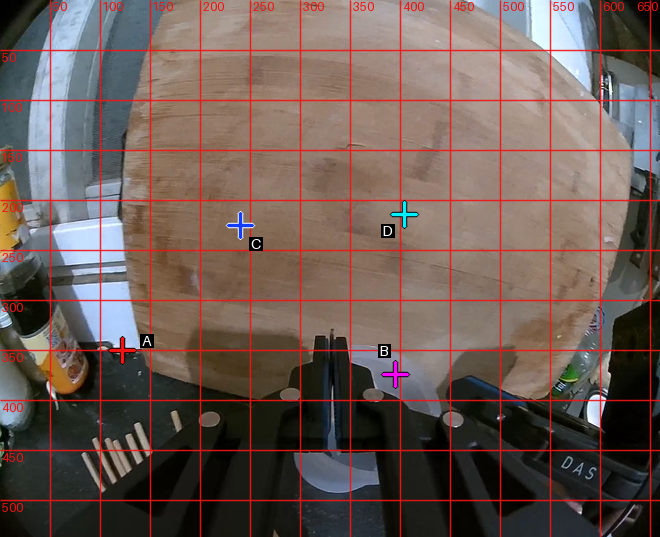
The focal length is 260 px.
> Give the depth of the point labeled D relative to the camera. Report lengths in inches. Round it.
6 in
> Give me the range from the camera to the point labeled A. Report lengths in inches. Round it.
8 in
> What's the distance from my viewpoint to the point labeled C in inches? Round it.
6 in
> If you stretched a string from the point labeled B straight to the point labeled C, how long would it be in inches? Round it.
6 in
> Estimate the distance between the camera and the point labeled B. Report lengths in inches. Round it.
7 in
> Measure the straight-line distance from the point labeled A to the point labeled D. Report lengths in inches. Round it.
12 in
